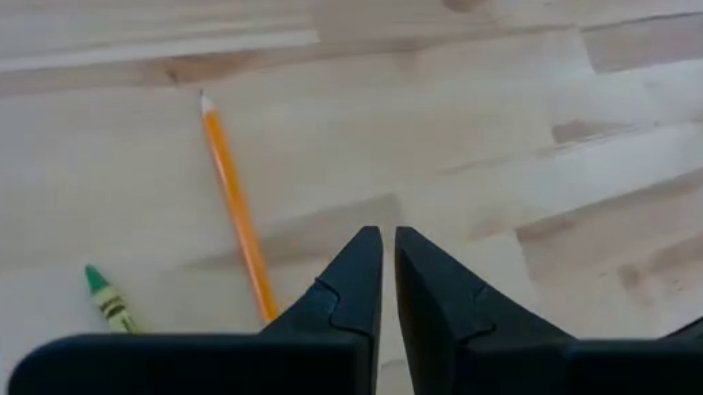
vertical offset, wrist-cam image, gripper line to the green crayon at (110, 300)
Measure in millimetres. Use a full sentence.
Answer:
In the tool frame, the up-or-down offset from the tool line to the green crayon at (110, 300) is 59 mm down.
Check the distance from my fingertips to the orange pencil at (237, 207). Measure in millimetres. Use a full sentence.
Answer:
From the fingertips, the distance to the orange pencil at (237, 207) comes to 122 mm.
My fingers vs the green crayon at (110, 300): how far apart, left to right? Measure in millimetres. Use a full sentence.
Answer:
Seen from the wrist camera, the green crayon at (110, 300) is offset from the fingertips by 113 mm left.
How far in front of the tool tip does the green crayon at (110, 300) sit along the gripper's axis, ignoring sideways offset? Measure in millimetres. Use a full sentence.
Answer:
Moving straight along its axis, the tool tip reaches the level of the green crayon at (110, 300) after 58 mm.
